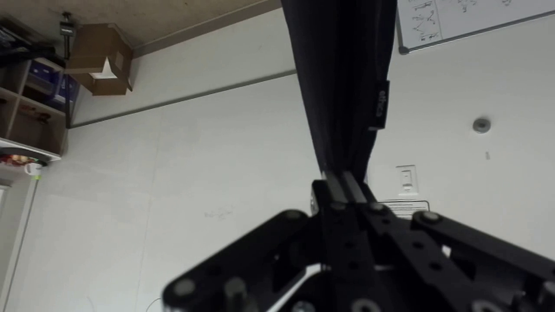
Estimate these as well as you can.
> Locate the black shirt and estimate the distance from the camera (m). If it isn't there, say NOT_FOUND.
(342, 78), 0.15 meters
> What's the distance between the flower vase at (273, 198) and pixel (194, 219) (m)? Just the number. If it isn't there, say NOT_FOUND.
NOT_FOUND
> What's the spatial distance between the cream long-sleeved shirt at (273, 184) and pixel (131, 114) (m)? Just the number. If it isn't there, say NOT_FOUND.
NOT_FOUND
